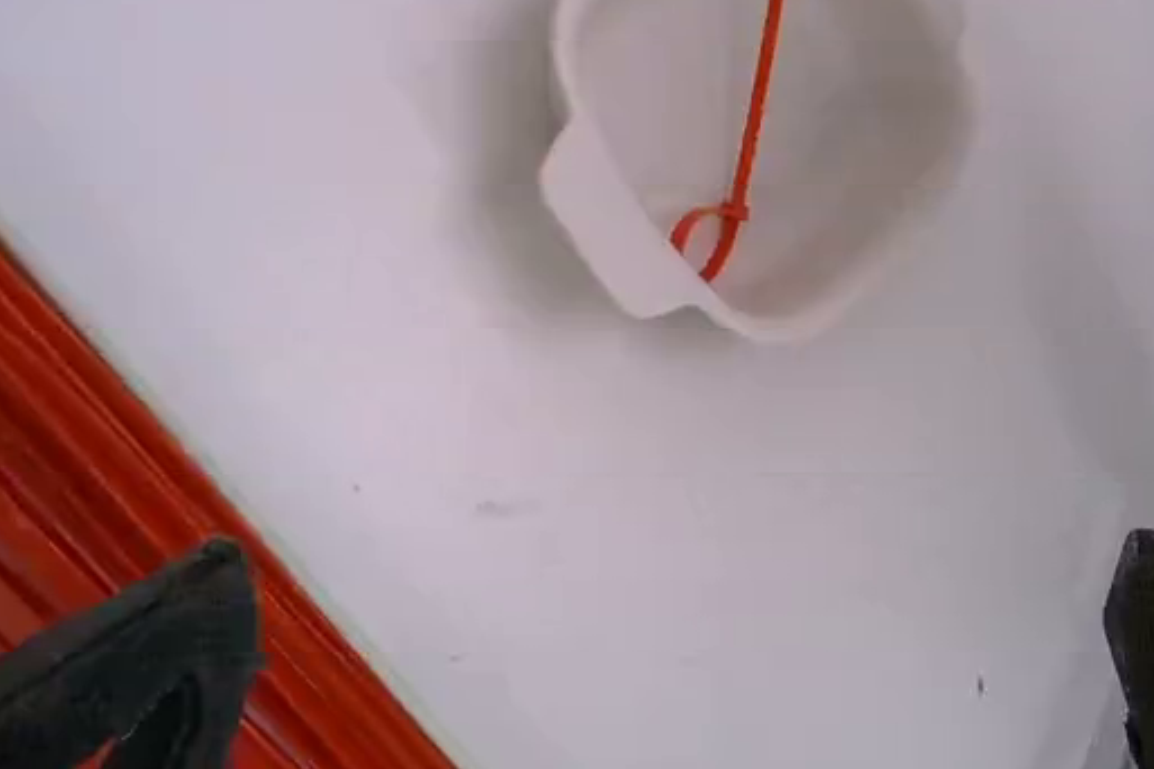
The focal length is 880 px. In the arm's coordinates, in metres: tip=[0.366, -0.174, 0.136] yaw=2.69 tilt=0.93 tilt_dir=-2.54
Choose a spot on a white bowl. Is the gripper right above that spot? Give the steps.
White bowl: at (657, 10)
Going straight down, the gripper lands at: (330, 564)
Offset right in the image: about 0.094 m
Offset up in the image: about 0.198 m
Image right, in the arm's axes = (cos(yaw), sin(yaw)) = (cos(2.69), sin(2.69)) = (-0.900, 0.436)
Image up, in the arm's axes = (-sin(yaw), cos(yaw)) = (-0.436, -0.900)
Move = offset right * image right + offset up * image up = 0.094 * (-0.900, 0.436) + 0.198 * (-0.436, -0.900) = (-0.171, -0.137) m
New position = tip + move = (0.366, -0.174) + (-0.171, -0.137) = (0.195, -0.311) m
Length of the move = sqrt((-0.171)^2 + (-0.137)^2) = 0.219 m
Lined up (within 0.02 m)? 0.219 >= 0.02, so no
